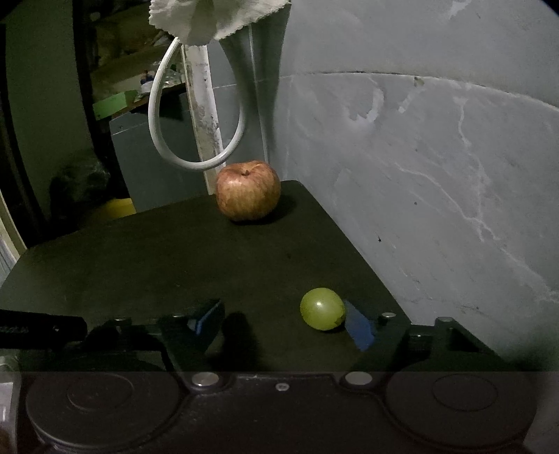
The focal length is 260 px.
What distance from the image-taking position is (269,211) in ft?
0.86

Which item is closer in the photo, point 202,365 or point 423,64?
point 202,365

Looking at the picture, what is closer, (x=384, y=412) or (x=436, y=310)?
(x=384, y=412)

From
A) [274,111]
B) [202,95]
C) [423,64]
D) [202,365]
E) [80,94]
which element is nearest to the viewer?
[202,365]

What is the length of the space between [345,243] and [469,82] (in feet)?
0.57

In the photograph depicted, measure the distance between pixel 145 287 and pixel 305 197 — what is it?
0.20 meters

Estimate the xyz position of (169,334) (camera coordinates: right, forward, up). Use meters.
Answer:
(-0.039, 0.080, -0.032)

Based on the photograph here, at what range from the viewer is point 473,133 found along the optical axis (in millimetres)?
81

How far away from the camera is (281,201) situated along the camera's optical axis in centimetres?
30.4

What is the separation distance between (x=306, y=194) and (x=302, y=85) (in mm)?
131

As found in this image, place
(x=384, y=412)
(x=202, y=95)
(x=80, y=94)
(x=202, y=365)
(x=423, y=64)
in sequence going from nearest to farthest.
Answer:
(x=384, y=412), (x=202, y=365), (x=423, y=64), (x=202, y=95), (x=80, y=94)

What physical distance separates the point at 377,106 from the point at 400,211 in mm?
68

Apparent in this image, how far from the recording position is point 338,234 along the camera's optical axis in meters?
0.24

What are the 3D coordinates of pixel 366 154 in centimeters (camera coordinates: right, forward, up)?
(5.9, 17.4, 6.1)

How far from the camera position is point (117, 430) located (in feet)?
0.11

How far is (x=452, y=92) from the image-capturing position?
0.273ft

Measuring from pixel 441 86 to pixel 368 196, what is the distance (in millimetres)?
106

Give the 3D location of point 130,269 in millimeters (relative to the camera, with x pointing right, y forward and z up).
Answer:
(-149, 223, -29)

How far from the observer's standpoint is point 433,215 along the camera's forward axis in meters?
0.12

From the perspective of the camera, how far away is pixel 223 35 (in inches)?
10.69

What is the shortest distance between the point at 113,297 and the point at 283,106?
31.6cm

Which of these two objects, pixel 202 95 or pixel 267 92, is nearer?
pixel 267 92

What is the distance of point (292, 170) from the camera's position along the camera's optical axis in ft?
1.24
